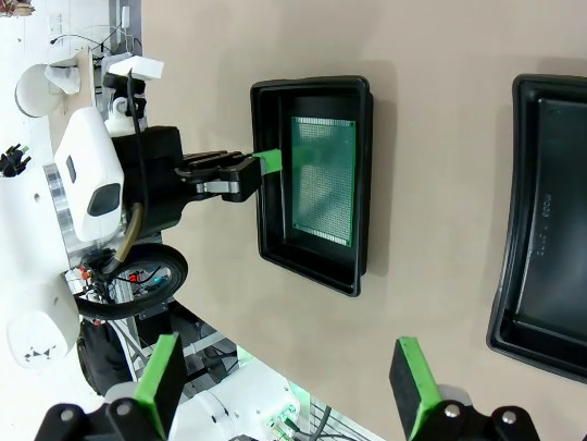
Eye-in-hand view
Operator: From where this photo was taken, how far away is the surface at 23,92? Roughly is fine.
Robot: approx. 1.36 metres
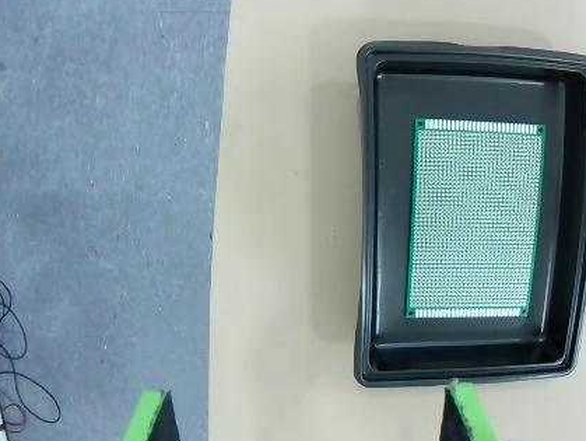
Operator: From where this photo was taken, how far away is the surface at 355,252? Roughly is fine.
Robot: approx. 0.29 metres
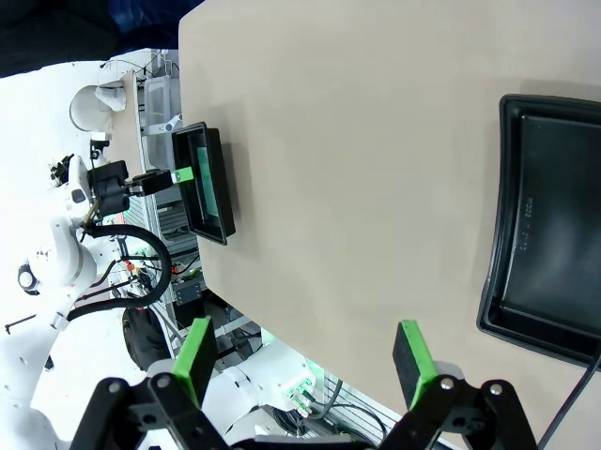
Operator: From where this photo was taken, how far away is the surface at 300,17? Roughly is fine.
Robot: approx. 0.34 metres
